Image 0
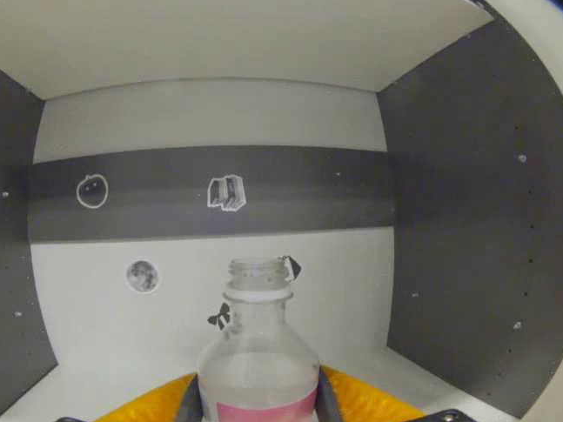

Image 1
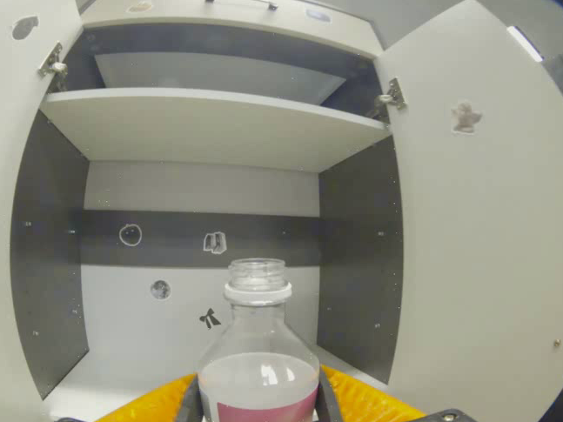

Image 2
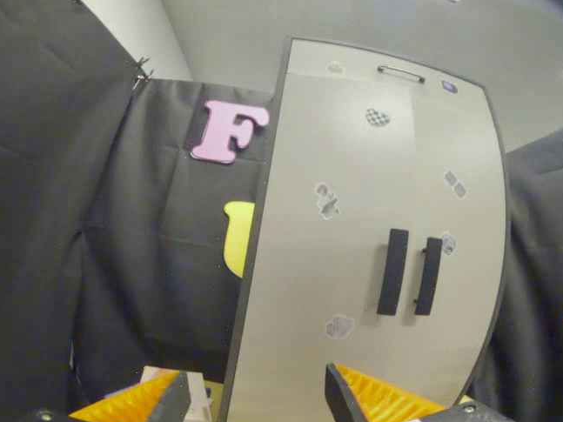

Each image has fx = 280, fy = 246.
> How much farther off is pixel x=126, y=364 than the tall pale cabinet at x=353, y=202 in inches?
14.0 inches
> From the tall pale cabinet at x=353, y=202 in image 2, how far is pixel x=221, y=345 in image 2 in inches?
33.5 inches
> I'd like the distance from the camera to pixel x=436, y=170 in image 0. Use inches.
11.9 inches
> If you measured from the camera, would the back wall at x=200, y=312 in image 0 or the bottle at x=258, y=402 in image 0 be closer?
the bottle
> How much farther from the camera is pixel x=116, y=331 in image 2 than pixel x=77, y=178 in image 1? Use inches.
18.4 inches
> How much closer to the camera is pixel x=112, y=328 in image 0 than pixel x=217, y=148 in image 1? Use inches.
8.6 inches
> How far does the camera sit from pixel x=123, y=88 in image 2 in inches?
42.9 inches
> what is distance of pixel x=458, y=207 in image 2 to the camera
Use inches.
20.4 inches
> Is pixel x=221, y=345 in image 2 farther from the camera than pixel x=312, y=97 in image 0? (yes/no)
yes
